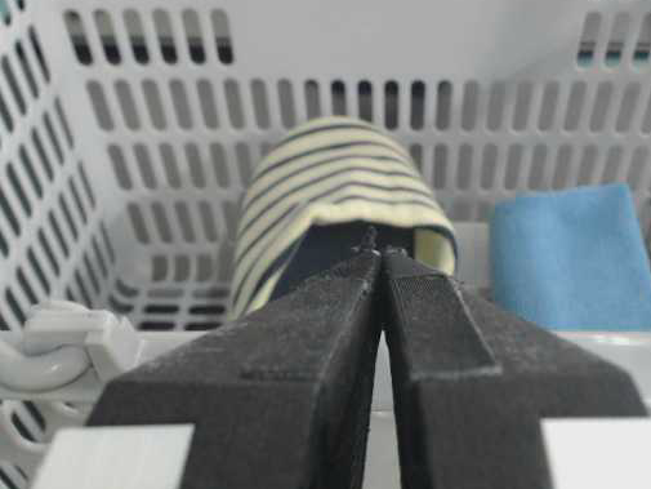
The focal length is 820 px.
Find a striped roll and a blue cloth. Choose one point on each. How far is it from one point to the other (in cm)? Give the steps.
Striped roll: at (337, 170), depth ≈ 44.0 cm
Blue cloth: at (569, 254), depth ≈ 42.0 cm
Difference in the image plane ≈ 12.8 cm
Depth difference = 44.0 − 42.0 = 2.0 cm
Straight-line distance = √(difference in the image plane² + depth difference²) = √(12.8² + 2.0²) = 13.0 cm
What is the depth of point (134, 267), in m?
0.575
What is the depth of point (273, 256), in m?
0.397
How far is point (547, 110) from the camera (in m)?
0.515
